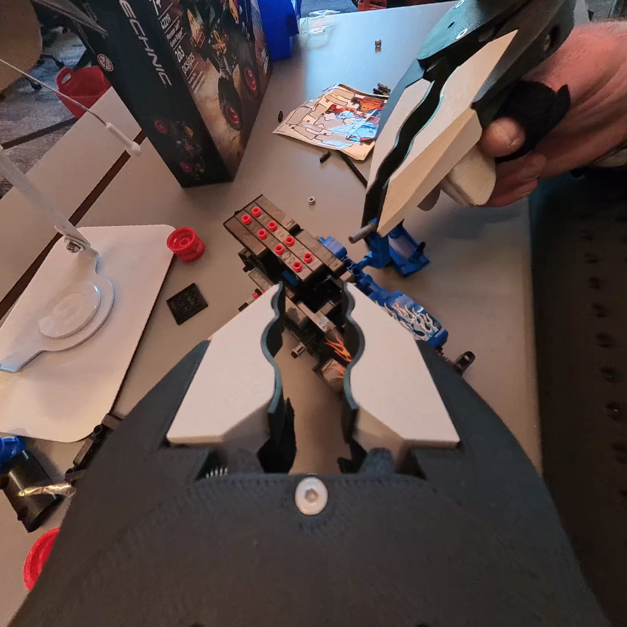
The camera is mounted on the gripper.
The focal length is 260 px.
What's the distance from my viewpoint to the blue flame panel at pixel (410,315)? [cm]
16 cm

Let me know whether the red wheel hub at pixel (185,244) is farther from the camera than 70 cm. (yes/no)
no

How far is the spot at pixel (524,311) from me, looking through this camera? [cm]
20 cm

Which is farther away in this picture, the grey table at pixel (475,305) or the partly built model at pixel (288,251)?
the grey table

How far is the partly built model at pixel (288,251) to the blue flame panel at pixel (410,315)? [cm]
8 cm

